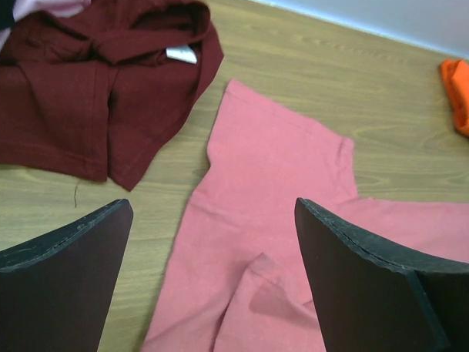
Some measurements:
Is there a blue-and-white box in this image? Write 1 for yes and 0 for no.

0

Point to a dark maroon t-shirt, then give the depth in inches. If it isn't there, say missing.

x=68, y=98, 9.2 inches

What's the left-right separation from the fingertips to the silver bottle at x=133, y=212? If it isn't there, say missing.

missing

